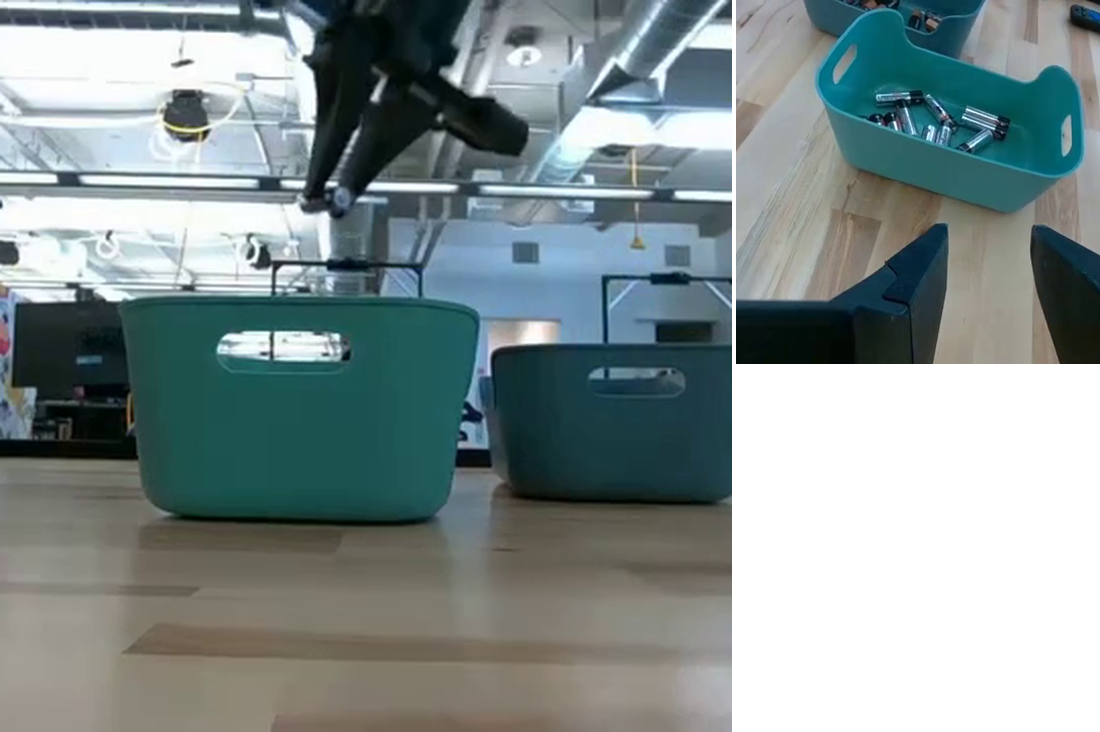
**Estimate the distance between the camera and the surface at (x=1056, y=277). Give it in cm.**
7.9

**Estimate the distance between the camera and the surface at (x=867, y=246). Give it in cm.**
25.8

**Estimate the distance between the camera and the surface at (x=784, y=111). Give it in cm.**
32.3

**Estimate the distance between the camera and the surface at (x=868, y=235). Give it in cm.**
26.3

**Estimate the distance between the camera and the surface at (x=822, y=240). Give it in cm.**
25.7

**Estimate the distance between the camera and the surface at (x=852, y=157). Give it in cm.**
27.4

